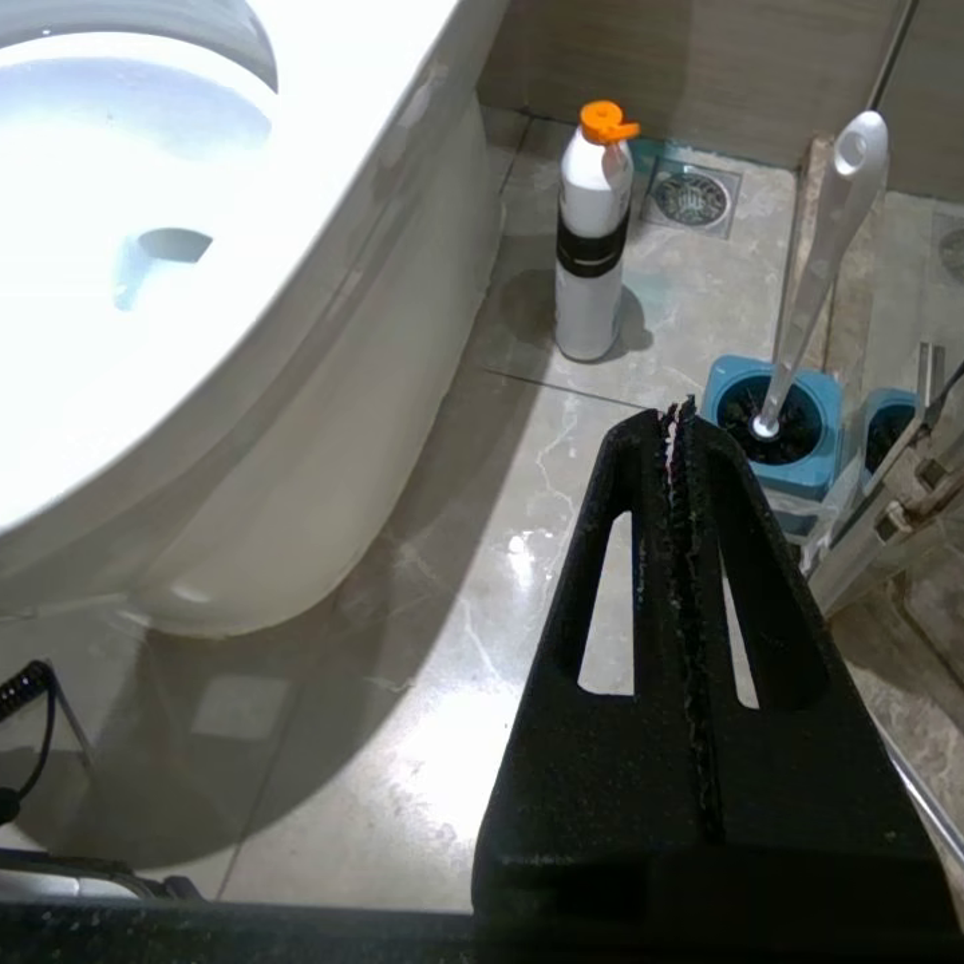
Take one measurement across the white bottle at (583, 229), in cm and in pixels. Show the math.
True size: about 5.4 cm
Edges: (558, 227), (624, 234)
Size in pixels = sqrt((624 - 558)^2 + (234 - 227)^2) = 66 px
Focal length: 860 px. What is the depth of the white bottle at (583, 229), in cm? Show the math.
Depth = focal length * true size / size in pixels = 860 * 5.4 / 66 = 70.4 cm
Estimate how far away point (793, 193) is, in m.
0.958
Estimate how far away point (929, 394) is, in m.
0.436
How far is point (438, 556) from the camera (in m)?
0.756
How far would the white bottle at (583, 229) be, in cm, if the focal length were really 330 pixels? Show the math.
Depth = focal length * true size / size in pixels = 330 * 5.4 / 66 = 27.0 cm
